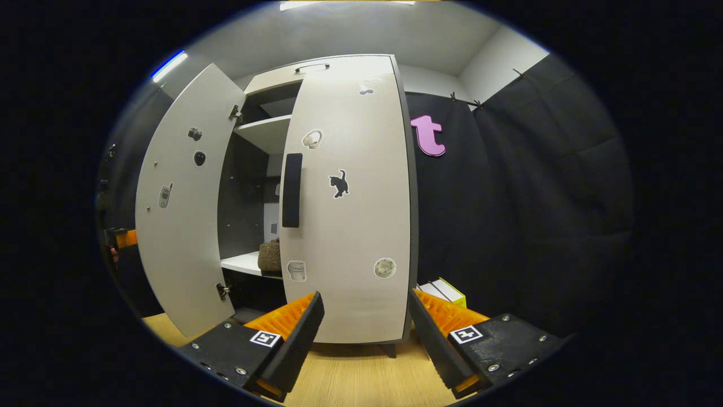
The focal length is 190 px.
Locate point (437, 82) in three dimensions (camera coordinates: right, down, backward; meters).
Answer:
(0.882, -1.669, -1.490)

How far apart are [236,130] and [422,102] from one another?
109.7cm

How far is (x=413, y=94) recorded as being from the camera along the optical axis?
976 millimetres

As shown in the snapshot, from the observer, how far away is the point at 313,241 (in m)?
0.317

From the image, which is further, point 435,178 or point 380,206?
point 435,178

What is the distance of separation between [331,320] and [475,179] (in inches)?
38.72

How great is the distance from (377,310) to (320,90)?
591mm

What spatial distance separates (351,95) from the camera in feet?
1.168

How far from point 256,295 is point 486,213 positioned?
1.143 m

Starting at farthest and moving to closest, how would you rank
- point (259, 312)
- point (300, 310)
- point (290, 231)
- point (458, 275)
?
point (458, 275) → point (259, 312) → point (290, 231) → point (300, 310)

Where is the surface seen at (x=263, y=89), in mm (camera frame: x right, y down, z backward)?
(-337, -457, -414)

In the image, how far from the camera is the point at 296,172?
0.275 metres

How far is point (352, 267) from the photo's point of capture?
1.046 feet

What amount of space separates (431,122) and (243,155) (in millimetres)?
1013

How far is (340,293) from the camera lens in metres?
0.313

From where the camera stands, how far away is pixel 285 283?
308mm

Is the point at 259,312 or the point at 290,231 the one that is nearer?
the point at 290,231

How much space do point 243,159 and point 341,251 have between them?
505 mm

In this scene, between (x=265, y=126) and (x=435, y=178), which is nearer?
(x=265, y=126)

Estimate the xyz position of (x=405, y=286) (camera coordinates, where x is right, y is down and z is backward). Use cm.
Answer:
(8.6, 18.0, -32.4)

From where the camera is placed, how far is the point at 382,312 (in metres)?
0.316

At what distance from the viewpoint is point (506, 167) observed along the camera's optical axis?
2.441ft

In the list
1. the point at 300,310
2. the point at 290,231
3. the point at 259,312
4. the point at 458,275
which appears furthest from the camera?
the point at 458,275
